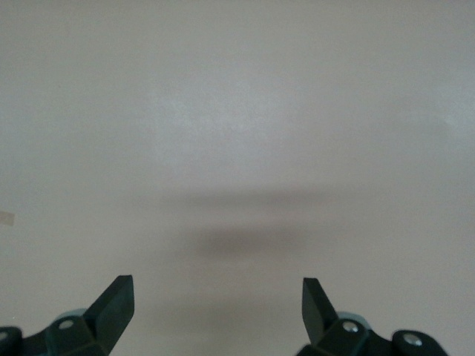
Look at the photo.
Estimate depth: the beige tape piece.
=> 52.0 cm
